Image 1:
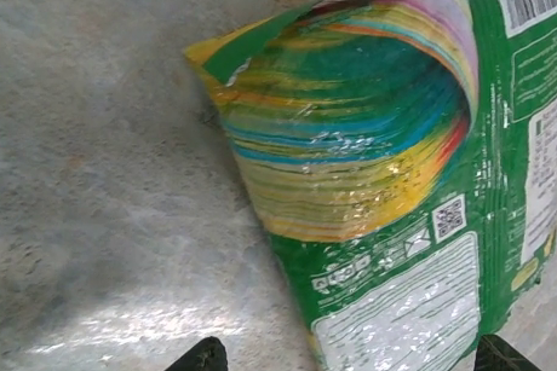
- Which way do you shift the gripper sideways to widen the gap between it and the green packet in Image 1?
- left
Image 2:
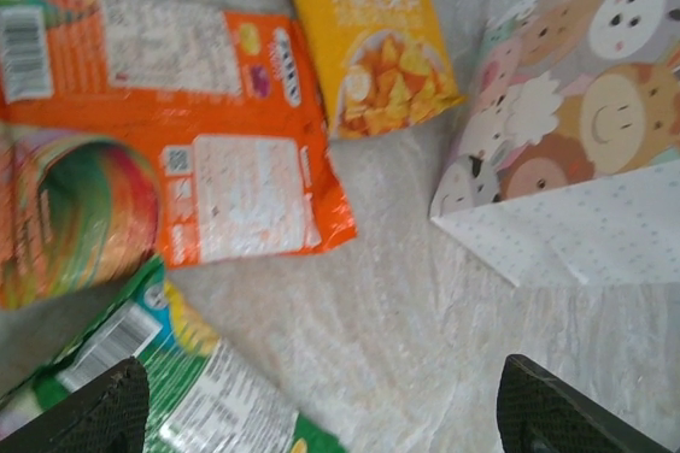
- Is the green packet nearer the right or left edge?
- left
